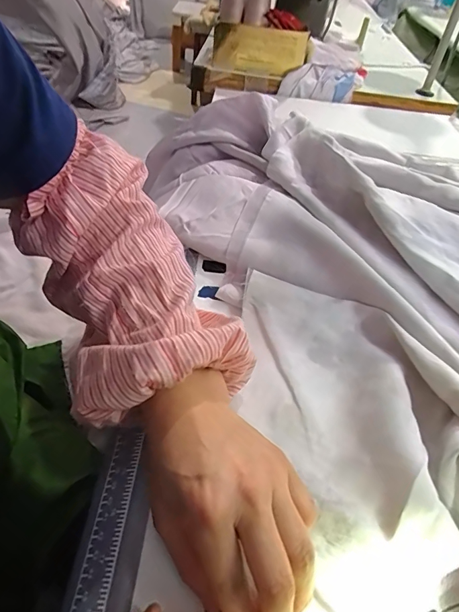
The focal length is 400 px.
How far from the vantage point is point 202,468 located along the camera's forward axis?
0.20m

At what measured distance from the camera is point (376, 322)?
0.35 metres

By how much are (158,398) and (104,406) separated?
0.107 ft

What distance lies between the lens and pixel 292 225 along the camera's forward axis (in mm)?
394

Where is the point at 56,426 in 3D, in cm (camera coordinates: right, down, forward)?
(-20.8, 14.4, 47.4)

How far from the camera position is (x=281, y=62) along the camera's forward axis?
0.79m

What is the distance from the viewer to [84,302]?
29.2 cm

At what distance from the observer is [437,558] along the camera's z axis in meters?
0.22

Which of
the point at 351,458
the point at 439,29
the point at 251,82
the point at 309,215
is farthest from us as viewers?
the point at 439,29

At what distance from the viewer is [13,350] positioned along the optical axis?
19.26 inches

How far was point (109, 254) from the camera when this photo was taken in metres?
0.30

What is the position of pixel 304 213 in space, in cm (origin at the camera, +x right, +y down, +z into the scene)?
(7.7, -9.5, 40.6)

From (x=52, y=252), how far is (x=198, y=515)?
0.682ft

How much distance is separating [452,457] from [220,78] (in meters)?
0.79

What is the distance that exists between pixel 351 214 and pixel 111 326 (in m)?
0.27

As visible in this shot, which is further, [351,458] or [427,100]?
[427,100]

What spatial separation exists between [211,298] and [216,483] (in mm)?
197

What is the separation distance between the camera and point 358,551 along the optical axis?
0.753ft

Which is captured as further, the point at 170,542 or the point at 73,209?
the point at 73,209

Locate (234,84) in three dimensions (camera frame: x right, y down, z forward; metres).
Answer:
(0.010, -0.448, 0.798)

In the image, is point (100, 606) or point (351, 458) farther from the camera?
point (351, 458)

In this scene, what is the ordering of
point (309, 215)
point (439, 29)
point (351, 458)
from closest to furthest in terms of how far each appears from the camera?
1. point (351, 458)
2. point (309, 215)
3. point (439, 29)

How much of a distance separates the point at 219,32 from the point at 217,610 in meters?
0.90
